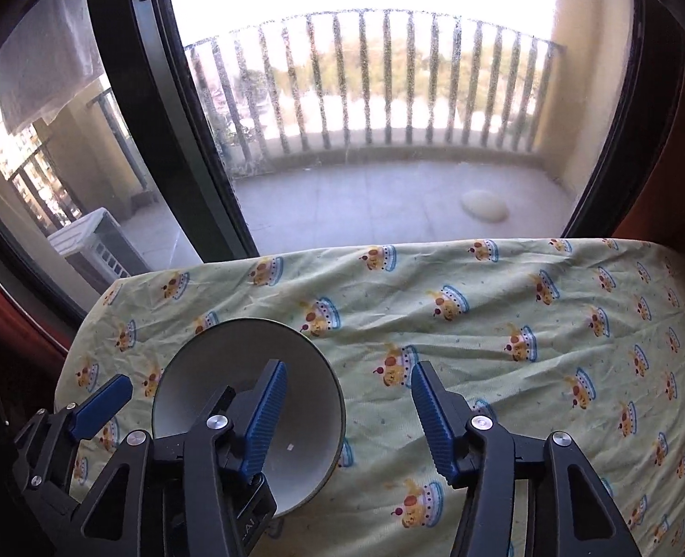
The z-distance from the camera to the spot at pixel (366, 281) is 10.6 in.
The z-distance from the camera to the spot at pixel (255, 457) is 2.7 in.
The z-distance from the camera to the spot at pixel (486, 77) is 12.3 in.
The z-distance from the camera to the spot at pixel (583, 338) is 8.2 in.
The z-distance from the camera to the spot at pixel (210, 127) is 14.1 in.
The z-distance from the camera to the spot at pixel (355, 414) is 7.9 in.
